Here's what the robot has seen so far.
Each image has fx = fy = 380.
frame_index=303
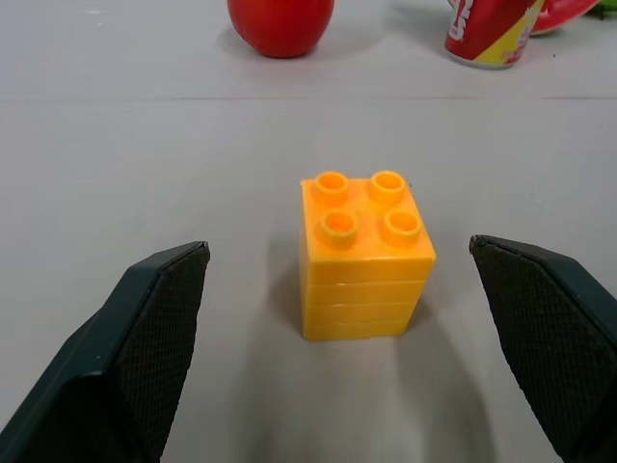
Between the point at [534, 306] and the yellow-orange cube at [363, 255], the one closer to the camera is the point at [534, 306].
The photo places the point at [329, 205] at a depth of 4.3 inches.
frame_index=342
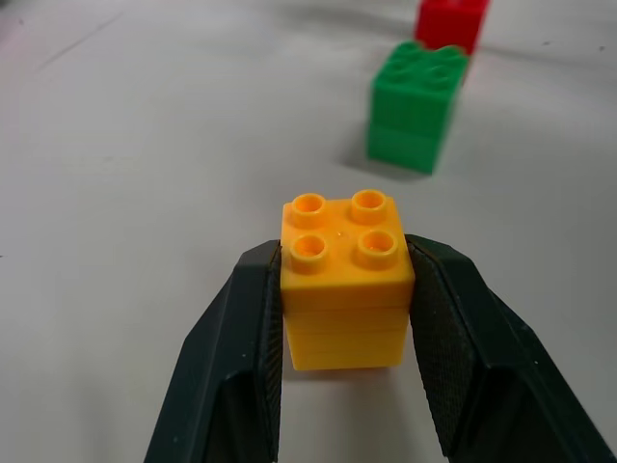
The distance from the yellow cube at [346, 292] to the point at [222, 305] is 1.1 inches.
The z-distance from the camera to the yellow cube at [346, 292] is 3.3 inches.
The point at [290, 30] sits 9.7 inches from the camera.
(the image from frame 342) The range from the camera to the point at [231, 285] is 2.9 inches.
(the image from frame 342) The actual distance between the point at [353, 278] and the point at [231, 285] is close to 1.1 inches.
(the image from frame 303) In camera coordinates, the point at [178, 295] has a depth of 3.0 inches.
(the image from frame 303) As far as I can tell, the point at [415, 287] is 4.2 inches from the camera.
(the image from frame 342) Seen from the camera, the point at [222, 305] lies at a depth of 2.8 inches.
